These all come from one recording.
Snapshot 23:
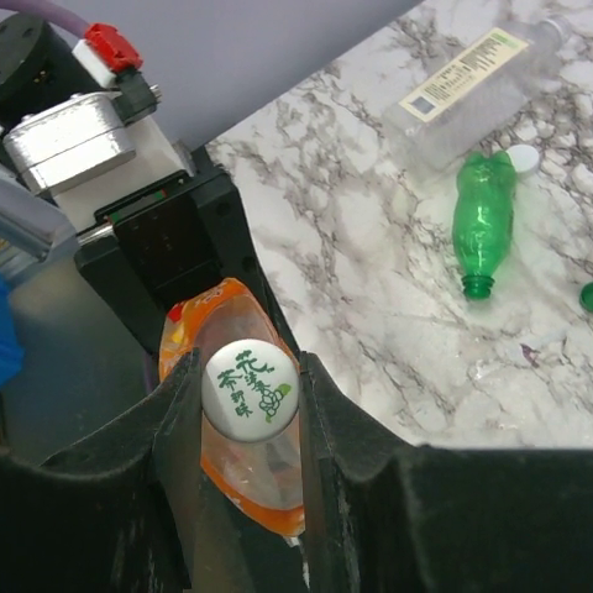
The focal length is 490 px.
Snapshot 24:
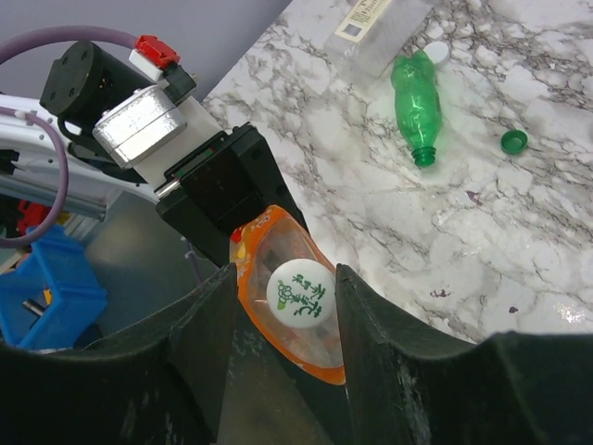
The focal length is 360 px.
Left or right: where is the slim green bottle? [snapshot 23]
Right

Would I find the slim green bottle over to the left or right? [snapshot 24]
Right

